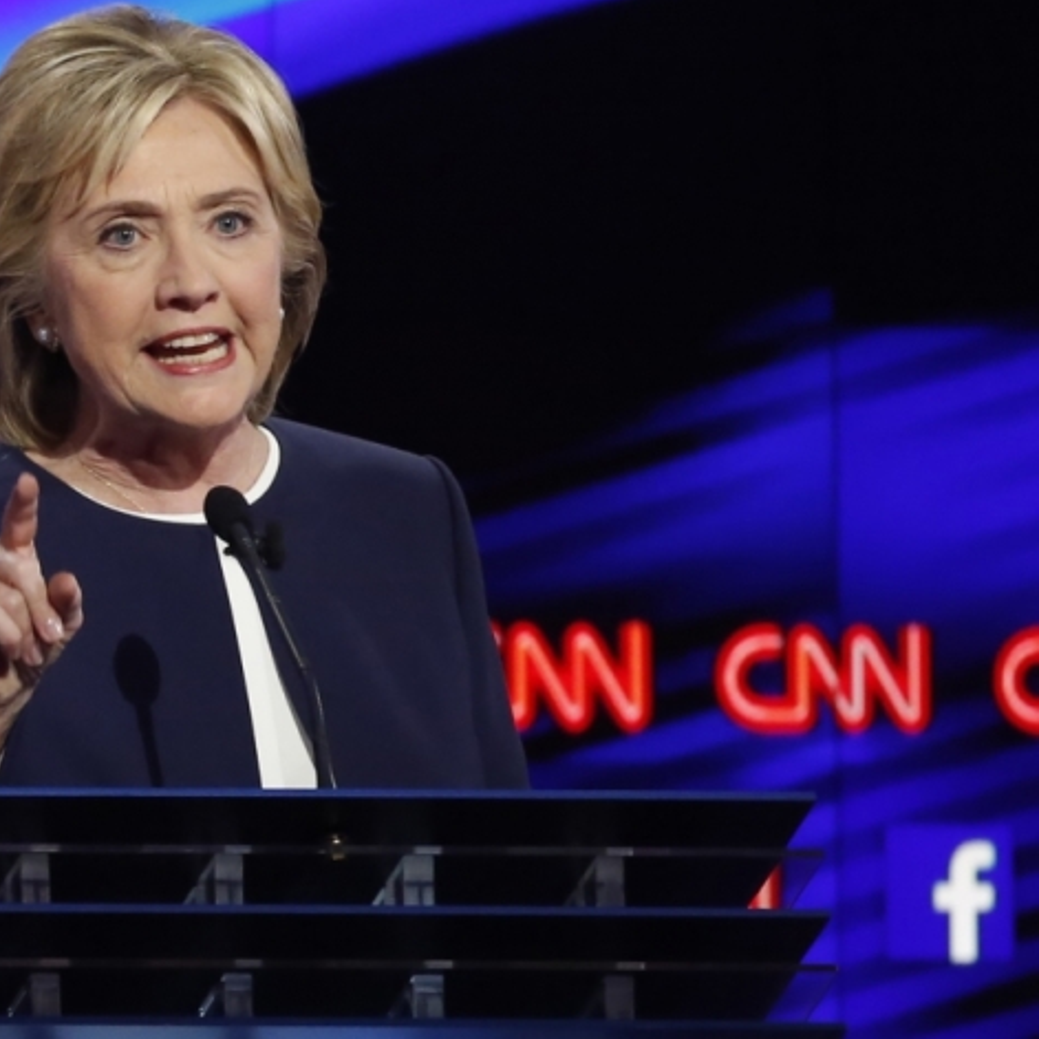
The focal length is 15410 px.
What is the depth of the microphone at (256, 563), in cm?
780.1
